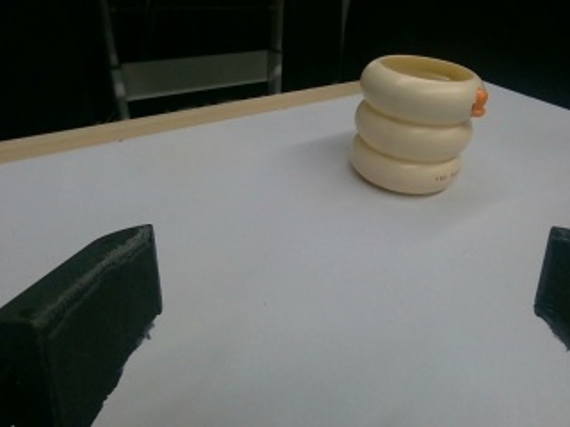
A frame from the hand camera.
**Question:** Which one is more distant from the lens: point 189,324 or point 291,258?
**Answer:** point 291,258

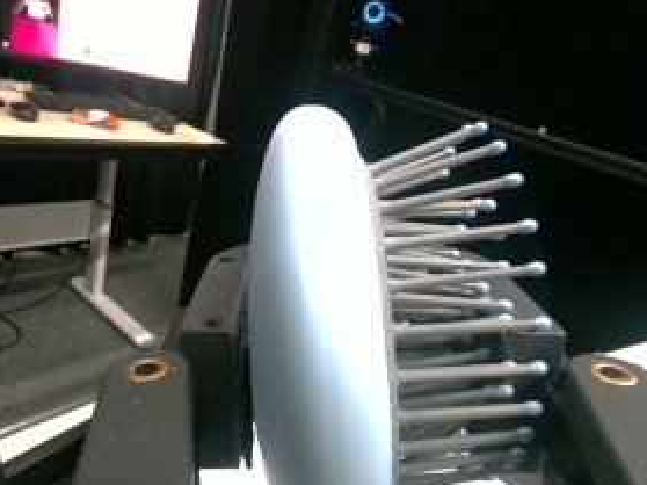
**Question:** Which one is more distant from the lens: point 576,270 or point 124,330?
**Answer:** point 124,330

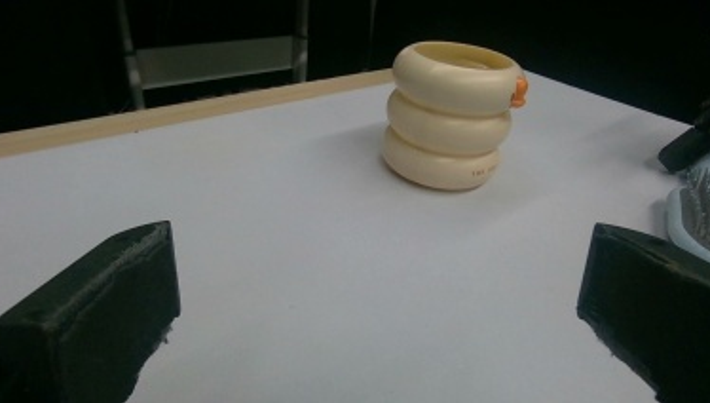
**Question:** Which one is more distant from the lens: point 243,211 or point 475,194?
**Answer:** point 475,194

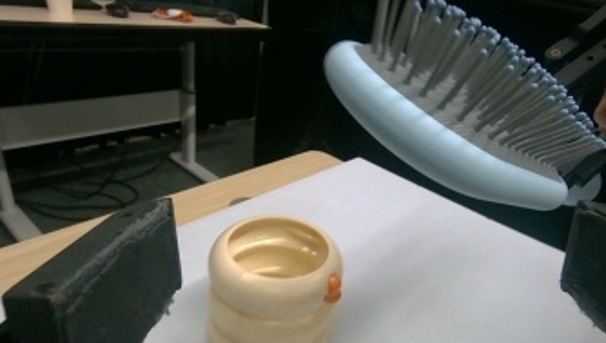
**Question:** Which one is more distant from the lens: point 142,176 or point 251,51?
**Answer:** point 251,51

